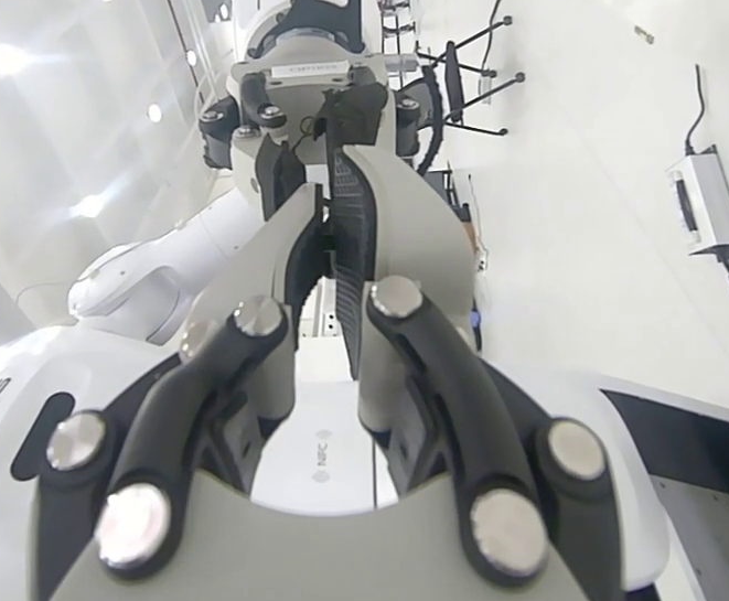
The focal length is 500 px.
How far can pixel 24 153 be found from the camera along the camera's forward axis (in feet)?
18.089

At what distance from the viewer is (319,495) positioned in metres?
0.404

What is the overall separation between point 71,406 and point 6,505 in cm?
7.8

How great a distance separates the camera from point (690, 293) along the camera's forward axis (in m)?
1.601

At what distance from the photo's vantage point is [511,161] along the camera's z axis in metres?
3.324

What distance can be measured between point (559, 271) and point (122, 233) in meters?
6.373

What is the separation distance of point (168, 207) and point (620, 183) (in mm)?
7192

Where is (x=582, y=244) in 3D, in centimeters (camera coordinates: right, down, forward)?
(99.8, -28.7, 234.9)

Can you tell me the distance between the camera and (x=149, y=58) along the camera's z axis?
22.239ft

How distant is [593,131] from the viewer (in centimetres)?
201.8

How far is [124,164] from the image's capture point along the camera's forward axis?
6821mm

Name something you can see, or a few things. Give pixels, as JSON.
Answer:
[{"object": "thin black zip tie", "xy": [308, 127]}]

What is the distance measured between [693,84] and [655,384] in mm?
1058

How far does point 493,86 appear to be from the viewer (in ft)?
10.894

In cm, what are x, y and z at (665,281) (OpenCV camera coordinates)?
(98.0, -8.8, 172.7)
